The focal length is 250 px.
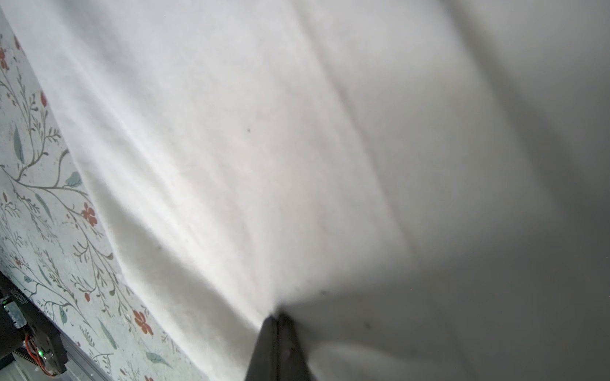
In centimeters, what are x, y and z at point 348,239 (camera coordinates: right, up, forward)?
(1.2, -1.3, 7.4)

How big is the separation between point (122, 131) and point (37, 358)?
16.05 inches

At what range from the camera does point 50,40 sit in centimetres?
10.2

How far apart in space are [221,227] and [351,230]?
47 mm

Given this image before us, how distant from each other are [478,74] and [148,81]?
92 mm

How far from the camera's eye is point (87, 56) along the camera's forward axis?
89mm

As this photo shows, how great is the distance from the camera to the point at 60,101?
0.11 meters

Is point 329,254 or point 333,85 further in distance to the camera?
point 329,254

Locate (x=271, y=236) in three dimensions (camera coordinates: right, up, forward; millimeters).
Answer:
(-12, -15, 83)

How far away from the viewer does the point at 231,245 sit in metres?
0.09

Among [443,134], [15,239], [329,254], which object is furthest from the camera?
[15,239]

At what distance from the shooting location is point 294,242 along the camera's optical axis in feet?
0.27

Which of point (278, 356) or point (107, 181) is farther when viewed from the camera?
point (107, 181)

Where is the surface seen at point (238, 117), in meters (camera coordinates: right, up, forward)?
(-0.019, 0.020, 0.070)

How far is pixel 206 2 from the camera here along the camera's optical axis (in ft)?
0.20

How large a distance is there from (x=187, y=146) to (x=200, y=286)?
6.4cm

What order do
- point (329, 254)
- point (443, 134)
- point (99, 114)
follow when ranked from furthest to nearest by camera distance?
point (99, 114) > point (329, 254) > point (443, 134)

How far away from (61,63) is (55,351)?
346 millimetres

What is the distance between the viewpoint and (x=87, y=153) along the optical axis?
0.382 feet

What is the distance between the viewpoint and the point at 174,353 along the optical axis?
0.14 m

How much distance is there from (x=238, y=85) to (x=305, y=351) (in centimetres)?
9.2

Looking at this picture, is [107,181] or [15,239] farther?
[15,239]

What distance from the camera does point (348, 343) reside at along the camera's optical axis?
8.7cm
